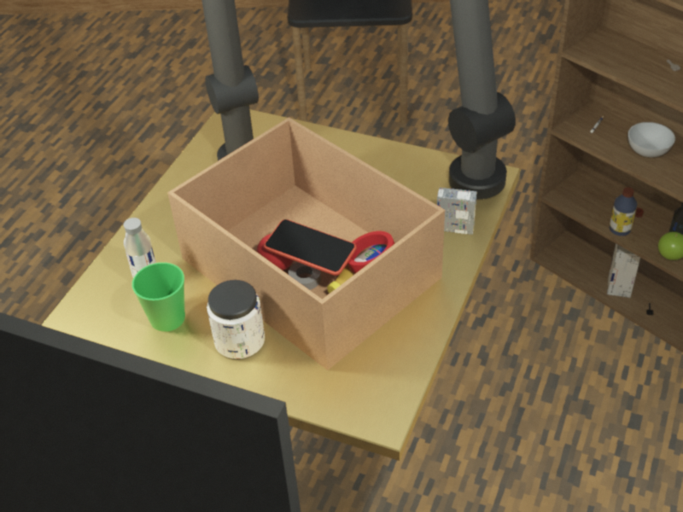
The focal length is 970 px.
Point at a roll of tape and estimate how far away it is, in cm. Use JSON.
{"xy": [306, 269], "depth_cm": 181.6}
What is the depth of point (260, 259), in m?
1.62
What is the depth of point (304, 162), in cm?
192.8
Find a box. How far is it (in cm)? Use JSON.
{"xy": [458, 209], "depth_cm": 184.4}
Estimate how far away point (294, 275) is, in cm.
179.5
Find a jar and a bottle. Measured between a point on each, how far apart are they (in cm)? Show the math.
Jar: at (236, 319), depth ≈ 161.6 cm
Bottle: at (137, 246), depth ≈ 173.9 cm
Offset across the image ≈ 22.7 cm
Depth offset = 173.9 − 161.6 = 12.3 cm
Distance = √(offset across the image² + depth offset²) = √(22.7² + 12.3²) = 25.8 cm
